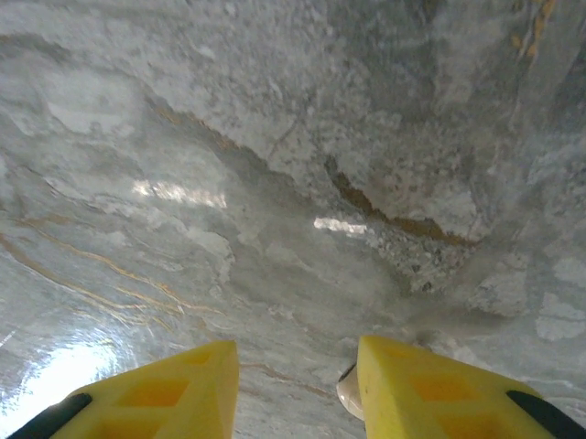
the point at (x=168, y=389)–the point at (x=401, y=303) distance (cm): 6.0
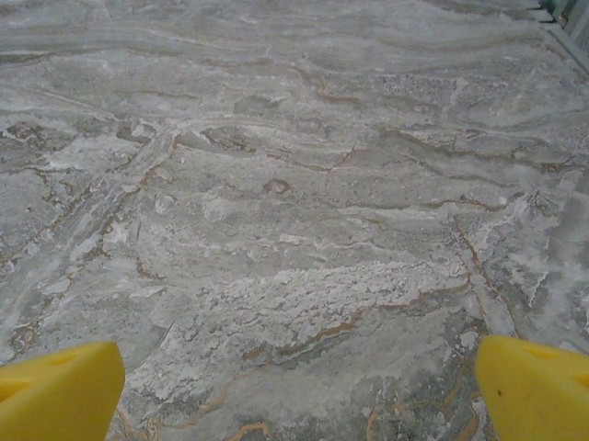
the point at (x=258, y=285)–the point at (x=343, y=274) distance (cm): 4.0
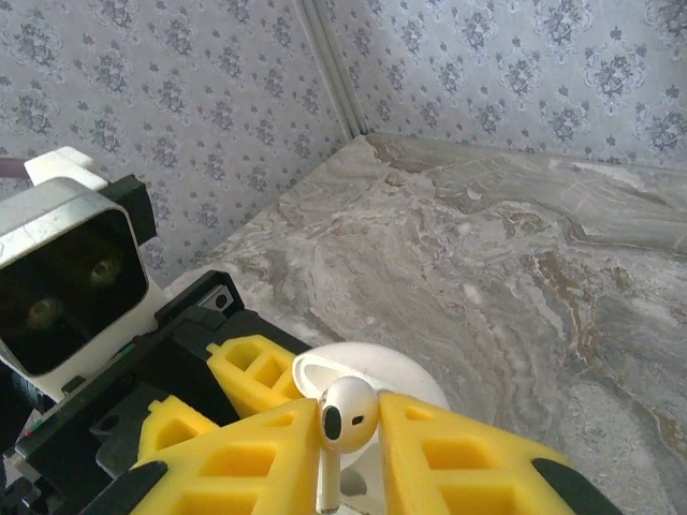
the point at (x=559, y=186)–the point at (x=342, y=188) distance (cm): 33.2
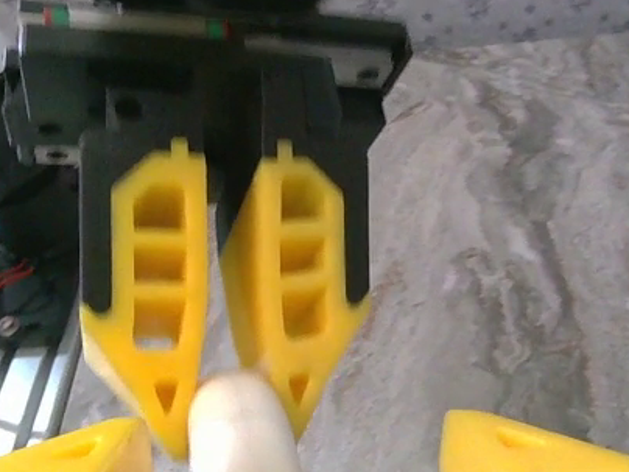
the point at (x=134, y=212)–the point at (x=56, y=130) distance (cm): 4.1
